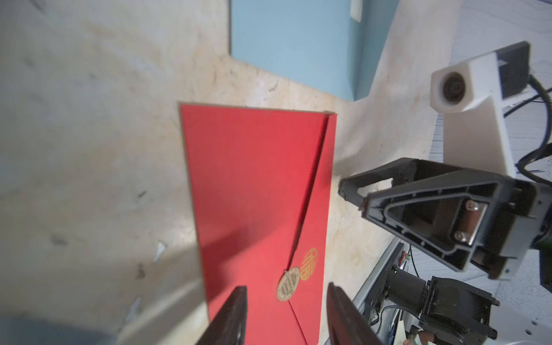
- the point at x=433, y=17 camera distance: 27.1 cm.
- estimated depth of the point at x=198, y=164: 7.6 cm.
- the point at x=142, y=316 range from camera: 7.4 cm.
